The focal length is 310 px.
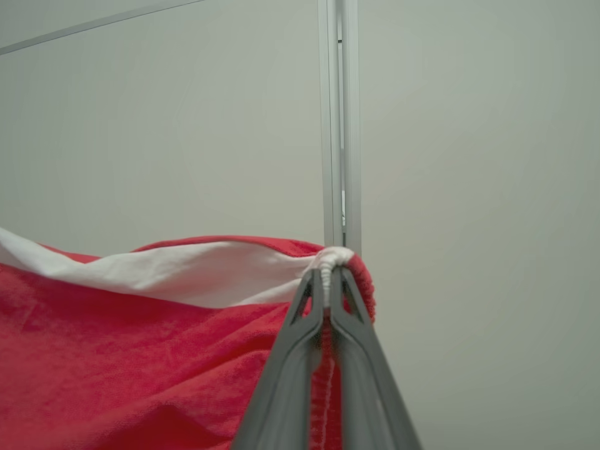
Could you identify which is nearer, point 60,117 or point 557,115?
point 557,115

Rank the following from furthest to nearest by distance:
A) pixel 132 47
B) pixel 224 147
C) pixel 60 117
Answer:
pixel 60 117 > pixel 132 47 > pixel 224 147

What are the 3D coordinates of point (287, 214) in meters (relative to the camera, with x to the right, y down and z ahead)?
(-0.027, -0.022, 0.657)

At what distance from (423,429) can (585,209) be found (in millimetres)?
495

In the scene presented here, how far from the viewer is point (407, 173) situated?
583 mm

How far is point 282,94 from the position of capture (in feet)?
2.21

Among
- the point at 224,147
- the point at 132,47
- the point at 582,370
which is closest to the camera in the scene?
the point at 582,370

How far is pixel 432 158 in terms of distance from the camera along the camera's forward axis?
568 millimetres

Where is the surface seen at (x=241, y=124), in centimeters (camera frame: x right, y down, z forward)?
(-12.6, -22.0, 70.1)

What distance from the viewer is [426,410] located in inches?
21.64

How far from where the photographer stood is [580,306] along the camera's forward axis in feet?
1.56

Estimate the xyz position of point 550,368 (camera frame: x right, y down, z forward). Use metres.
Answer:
(0.442, 0.253, 0.485)

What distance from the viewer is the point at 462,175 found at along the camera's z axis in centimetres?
54.8

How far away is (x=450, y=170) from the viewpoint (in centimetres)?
55.5

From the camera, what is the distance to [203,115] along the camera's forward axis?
2.400 ft

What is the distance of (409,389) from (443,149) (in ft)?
1.52

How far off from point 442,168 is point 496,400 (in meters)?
0.44

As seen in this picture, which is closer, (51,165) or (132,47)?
(132,47)

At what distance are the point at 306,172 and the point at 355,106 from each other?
0.526 feet

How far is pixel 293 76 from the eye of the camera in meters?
0.67

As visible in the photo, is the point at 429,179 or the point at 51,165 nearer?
the point at 429,179

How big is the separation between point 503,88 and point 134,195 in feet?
2.68

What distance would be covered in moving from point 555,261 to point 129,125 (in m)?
0.96
